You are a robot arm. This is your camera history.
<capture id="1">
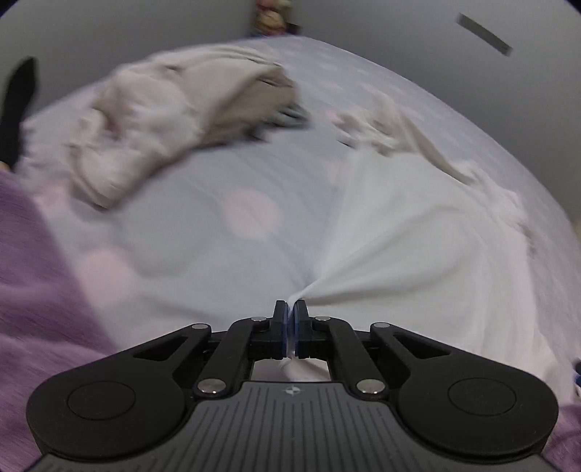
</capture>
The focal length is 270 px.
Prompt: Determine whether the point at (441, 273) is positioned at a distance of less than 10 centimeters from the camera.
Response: no

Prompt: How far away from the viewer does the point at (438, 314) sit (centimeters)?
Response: 29.9 centimeters

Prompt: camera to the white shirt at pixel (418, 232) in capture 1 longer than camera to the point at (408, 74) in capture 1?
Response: no

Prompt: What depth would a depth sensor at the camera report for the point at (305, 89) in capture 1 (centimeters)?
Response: 57.7 centimeters

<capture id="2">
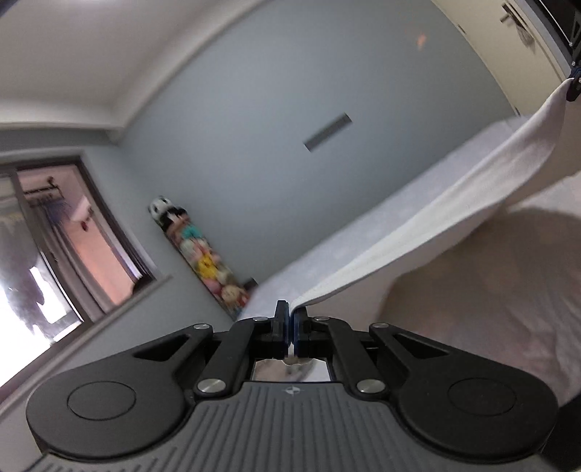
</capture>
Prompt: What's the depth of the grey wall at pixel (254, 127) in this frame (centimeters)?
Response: 217.9 centimeters

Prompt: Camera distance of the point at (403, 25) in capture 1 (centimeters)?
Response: 141.0 centimeters

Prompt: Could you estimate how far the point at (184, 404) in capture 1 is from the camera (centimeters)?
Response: 5.1 centimeters

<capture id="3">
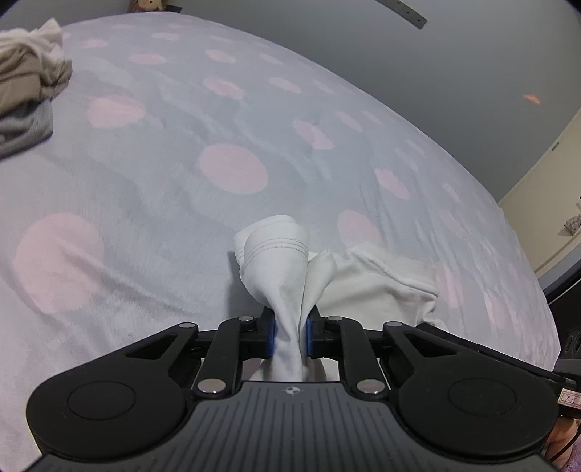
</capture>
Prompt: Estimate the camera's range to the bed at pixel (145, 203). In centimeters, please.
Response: 17.1 centimeters

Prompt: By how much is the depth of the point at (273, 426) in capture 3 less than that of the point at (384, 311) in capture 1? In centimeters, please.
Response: 23.2 centimeters

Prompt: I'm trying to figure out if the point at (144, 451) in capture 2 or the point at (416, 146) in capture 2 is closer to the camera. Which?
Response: the point at (144, 451) in capture 2

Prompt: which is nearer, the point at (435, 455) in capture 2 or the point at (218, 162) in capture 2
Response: the point at (435, 455) in capture 2

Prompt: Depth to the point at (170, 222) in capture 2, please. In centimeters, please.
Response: 243.5 centimeters

